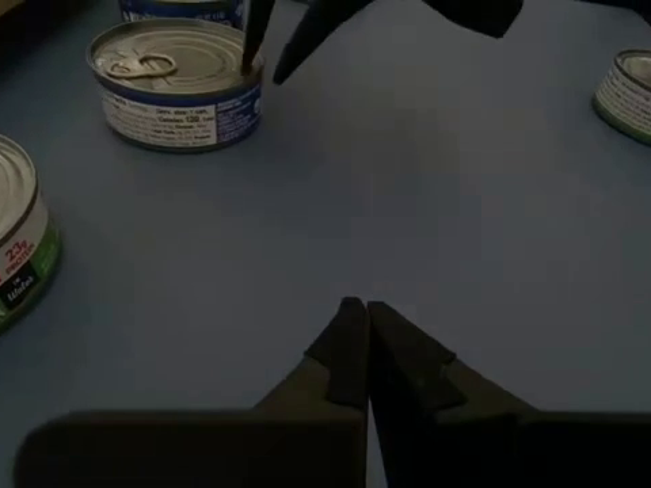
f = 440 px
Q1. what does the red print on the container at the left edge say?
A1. 23g protein

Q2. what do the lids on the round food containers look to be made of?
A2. Shiny metal

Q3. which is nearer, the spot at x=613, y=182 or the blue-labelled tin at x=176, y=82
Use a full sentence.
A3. When the spot at x=613, y=182 and the blue-labelled tin at x=176, y=82 are compared by distance to the camera, the closer is the blue-labelled tin at x=176, y=82.

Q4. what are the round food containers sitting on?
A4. They're sitting on a plain, flat blue-grey surface.

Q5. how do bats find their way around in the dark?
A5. Many bats use echolocation, making calls and listening for the echoes.

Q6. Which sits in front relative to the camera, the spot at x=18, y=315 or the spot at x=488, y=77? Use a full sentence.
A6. The spot at x=18, y=315 and the spot at x=488, y=77 differ in depth, and the closer of them is the spot at x=18, y=315.

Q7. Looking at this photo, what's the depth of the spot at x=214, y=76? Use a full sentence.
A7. From the viewpoint of this photo, the spot at x=214, y=76 is 21.5 cm away.

